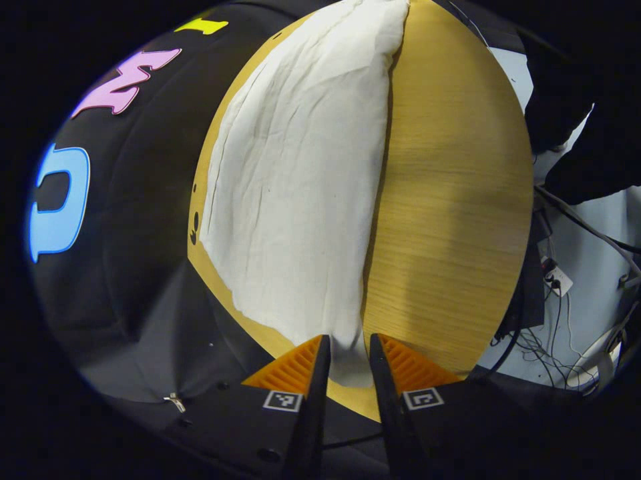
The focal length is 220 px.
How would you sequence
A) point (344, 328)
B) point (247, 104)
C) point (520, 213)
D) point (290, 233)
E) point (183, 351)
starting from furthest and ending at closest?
point (183, 351), point (247, 104), point (290, 233), point (344, 328), point (520, 213)

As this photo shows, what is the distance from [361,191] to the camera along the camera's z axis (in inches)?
5.49

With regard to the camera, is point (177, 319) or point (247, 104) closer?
point (247, 104)

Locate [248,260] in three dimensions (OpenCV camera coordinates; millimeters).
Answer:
(-91, 28, 257)

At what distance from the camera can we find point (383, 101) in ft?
0.394

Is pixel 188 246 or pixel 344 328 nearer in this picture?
pixel 344 328

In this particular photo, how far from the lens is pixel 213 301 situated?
604 millimetres

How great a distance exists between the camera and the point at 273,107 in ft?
0.752

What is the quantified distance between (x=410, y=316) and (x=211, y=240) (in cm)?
37.6

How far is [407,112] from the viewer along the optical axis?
11.3 cm

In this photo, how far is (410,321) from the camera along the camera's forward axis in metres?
0.117

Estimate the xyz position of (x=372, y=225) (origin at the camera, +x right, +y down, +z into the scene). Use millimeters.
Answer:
(34, -11, 137)

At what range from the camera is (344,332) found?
0.486 ft

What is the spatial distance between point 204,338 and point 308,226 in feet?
2.069

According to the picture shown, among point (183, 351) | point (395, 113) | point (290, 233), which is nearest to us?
point (395, 113)

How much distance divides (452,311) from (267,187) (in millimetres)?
216

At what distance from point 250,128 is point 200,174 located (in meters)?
0.359

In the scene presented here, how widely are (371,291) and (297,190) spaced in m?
0.118

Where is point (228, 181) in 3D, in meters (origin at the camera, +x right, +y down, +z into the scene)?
(-0.151, -0.106, 0.312)

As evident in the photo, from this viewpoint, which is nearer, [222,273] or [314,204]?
[314,204]

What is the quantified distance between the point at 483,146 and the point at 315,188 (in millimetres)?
131

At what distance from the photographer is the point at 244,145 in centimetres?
27.5

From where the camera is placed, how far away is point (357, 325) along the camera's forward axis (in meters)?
0.142
